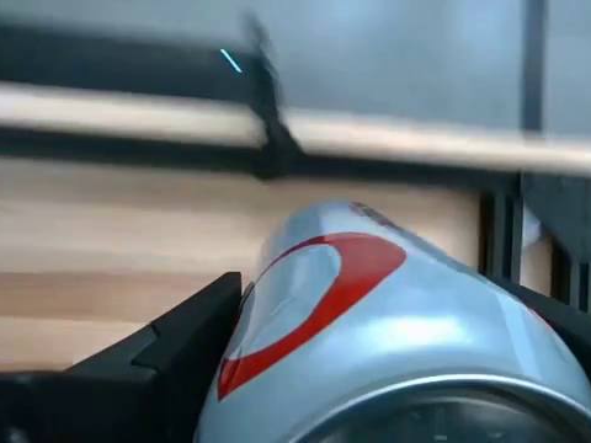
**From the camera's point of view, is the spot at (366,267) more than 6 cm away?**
Yes.

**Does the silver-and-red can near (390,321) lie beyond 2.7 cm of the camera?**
Yes.

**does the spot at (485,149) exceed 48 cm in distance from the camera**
No.

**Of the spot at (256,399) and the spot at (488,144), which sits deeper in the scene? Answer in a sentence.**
That would be the spot at (488,144).

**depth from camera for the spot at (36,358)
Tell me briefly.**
Roughly 25.7 cm from the viewpoint.

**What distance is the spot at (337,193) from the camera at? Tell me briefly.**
26.3 cm, roughly.

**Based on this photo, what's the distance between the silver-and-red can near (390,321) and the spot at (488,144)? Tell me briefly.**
About 24.2 cm.

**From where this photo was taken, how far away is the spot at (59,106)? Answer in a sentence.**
The camera is 25.6 cm from the spot at (59,106).

